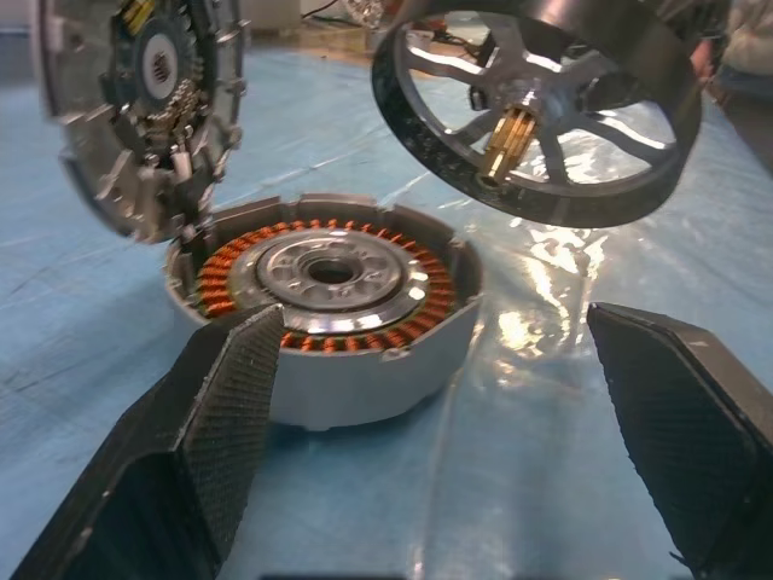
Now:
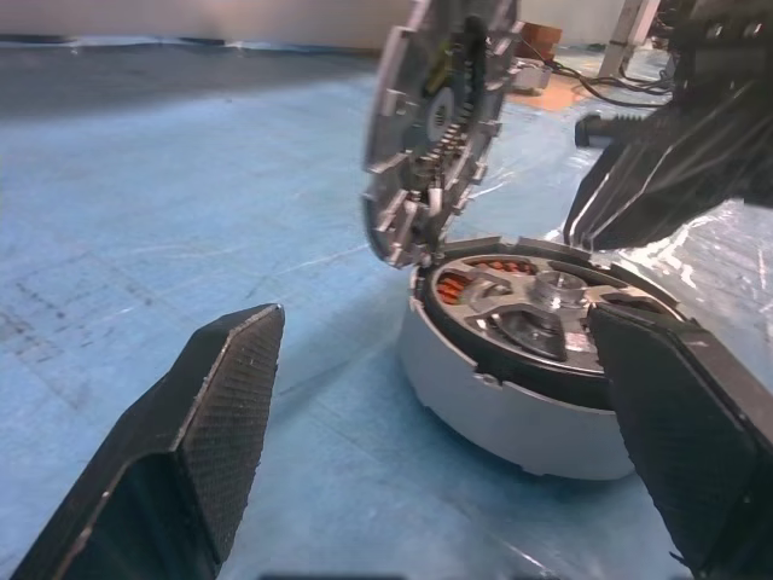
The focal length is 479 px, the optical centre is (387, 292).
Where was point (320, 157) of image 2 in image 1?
hidden
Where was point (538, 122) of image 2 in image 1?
hidden
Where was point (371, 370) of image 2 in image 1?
[140, 353]
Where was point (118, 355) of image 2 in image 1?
out of view
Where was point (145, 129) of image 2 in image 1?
out of view
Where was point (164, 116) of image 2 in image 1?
out of view
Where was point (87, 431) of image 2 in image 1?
out of view
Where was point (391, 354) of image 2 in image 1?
[171, 333]
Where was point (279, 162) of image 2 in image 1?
hidden
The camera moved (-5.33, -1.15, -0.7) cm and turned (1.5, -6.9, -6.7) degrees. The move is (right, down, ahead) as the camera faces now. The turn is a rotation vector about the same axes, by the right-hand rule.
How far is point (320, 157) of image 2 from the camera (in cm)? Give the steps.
In image 1: hidden, so can't triangulate
Depth ≈ 32.7 cm
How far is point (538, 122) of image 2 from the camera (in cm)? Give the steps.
In image 1: hidden, so can't triangulate
Depth ≈ 50.3 cm
